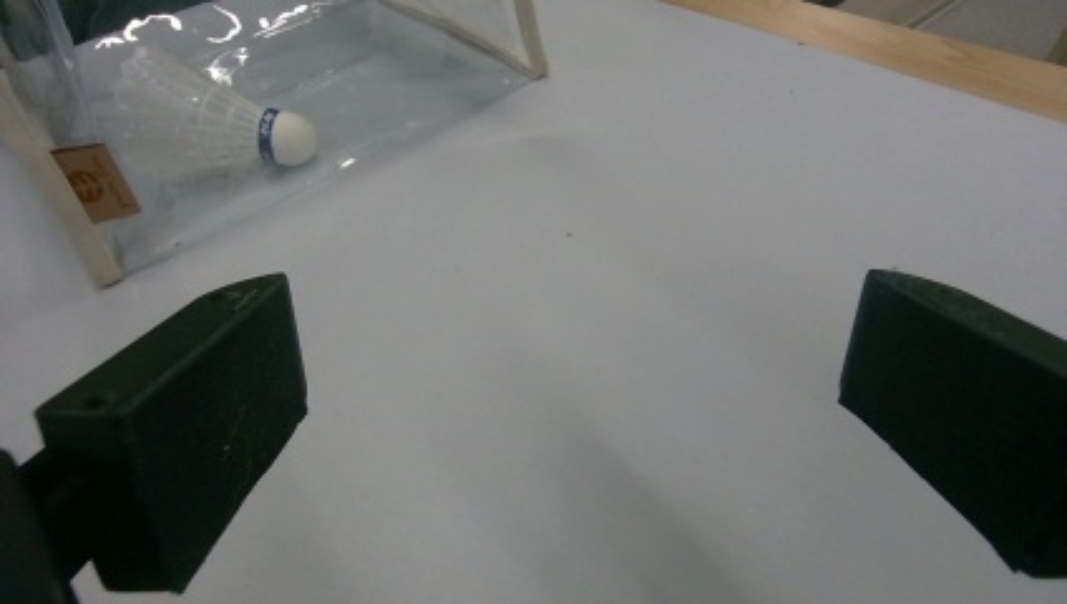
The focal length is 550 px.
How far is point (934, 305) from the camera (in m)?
0.074
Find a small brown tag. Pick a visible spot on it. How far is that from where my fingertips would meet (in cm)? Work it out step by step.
Where the fingertips would meet: at (575, 333), depth ≈ 11.2 cm
Small brown tag: at (96, 182), depth ≈ 21.5 cm
Ahead = object depth - fingertip depth = 21.5 - 11.2 = 10.3 cm
Right of the fingertips ≈ -18.2 cm
Down from the fingertips ≈ -5.4 cm
Distance = sqrt(ahead^2 + right^2 + down^2) = sqrt(10.3^2 + (-18.2)^2 + (-5.4)^2) = 21.6 cm
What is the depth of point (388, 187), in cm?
26.6
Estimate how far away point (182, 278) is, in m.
0.237
